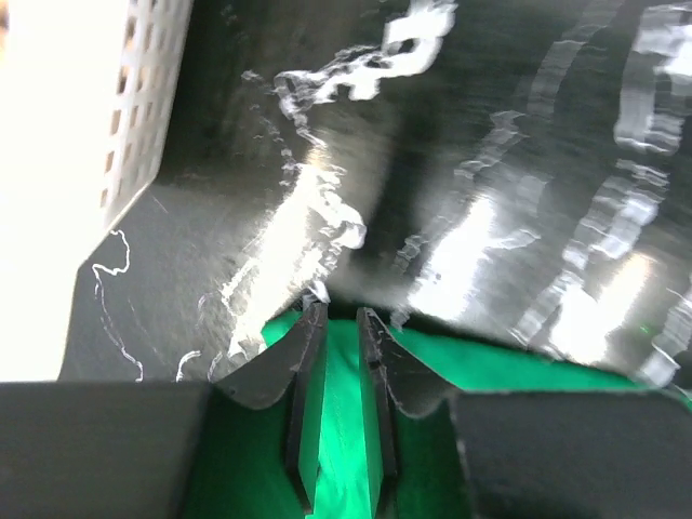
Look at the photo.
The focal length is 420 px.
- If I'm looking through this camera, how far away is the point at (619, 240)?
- That's 6.2 inches.
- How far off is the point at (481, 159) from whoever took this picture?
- I'd say 6.1 inches.
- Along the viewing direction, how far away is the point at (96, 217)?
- Looks like 4.4 inches.
